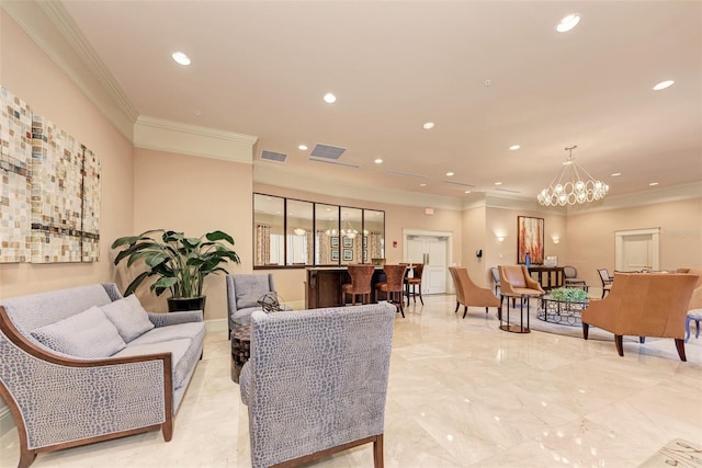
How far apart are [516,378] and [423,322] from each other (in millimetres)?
2385

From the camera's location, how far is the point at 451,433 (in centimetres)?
194

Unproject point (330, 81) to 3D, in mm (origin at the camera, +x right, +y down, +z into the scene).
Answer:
(-227, -1702, 3090)

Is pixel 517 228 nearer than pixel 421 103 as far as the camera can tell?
No

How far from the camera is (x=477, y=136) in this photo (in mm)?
4441

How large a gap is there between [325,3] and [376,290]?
5.00 metres

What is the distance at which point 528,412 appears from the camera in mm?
2193

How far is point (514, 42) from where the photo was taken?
96.8 inches

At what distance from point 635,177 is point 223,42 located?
29.2 feet

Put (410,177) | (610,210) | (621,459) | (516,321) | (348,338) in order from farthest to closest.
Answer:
(610,210) > (410,177) > (516,321) > (621,459) > (348,338)

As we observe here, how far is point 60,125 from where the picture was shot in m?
2.41

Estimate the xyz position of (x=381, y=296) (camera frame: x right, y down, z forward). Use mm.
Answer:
(697, 1444, 6395)

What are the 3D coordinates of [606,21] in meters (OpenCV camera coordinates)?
(2.04, -1.71, 2.22)

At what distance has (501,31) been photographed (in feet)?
7.66

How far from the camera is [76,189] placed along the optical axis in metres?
2.56

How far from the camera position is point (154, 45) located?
8.48 ft

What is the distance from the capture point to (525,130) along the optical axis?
420 centimetres

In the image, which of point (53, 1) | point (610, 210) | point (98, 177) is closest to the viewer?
point (53, 1)

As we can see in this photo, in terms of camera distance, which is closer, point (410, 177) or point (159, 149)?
point (159, 149)

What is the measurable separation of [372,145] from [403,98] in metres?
1.53

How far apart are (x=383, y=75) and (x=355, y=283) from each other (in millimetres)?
3304

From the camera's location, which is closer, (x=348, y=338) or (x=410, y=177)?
(x=348, y=338)

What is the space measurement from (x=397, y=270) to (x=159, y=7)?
15.8ft
